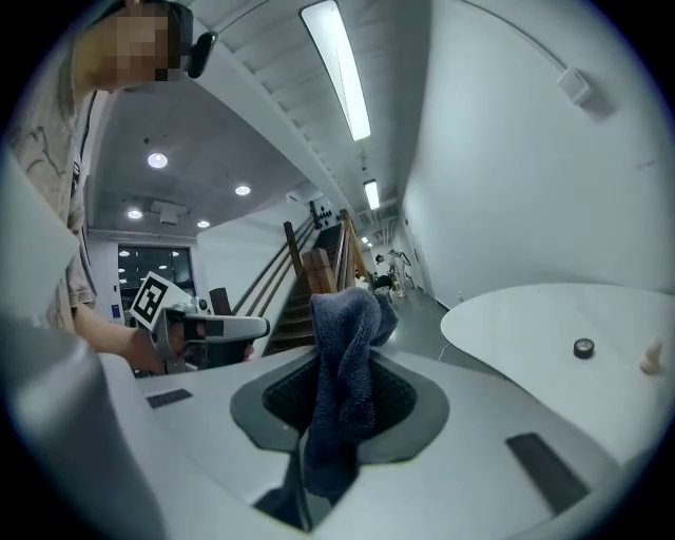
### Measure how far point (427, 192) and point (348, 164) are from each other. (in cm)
122.5 centimetres

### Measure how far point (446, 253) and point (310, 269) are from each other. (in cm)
159.3 centimetres

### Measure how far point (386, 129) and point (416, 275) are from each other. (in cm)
369.6 centimetres

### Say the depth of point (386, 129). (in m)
1.582 metres

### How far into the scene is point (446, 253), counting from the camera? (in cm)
172.1 centimetres

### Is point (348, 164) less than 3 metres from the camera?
Yes

